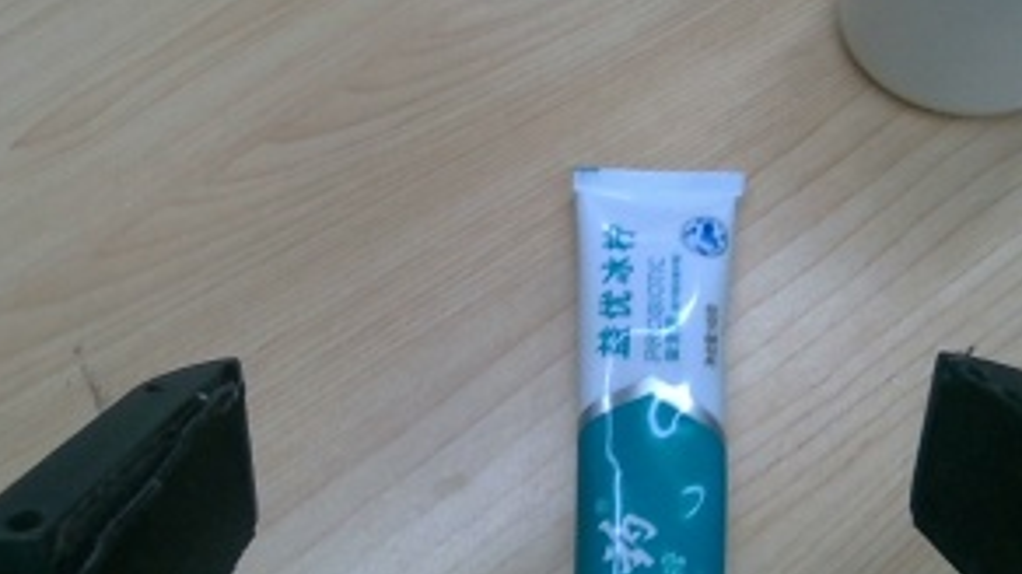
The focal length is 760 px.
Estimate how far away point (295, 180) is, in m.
0.233
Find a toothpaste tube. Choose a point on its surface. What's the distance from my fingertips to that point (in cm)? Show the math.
Where the fingertips would meet: at (569, 397), depth ≈ 11.4 cm
Toothpaste tube: at (656, 215), depth ≈ 20.1 cm
Forward = object depth − fingertip depth = 20.1 − 11.4 = 8.7 cm
Right of the fingertips ≈ 3.0 cm
Down from the fingertips ≈ -4.2 cm
Distance = √(forward² + right² + down²) = √(8.7² + 3.0² + (-4.2)²) = 10.1 cm
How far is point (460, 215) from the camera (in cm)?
22.2
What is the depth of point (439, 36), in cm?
24.4
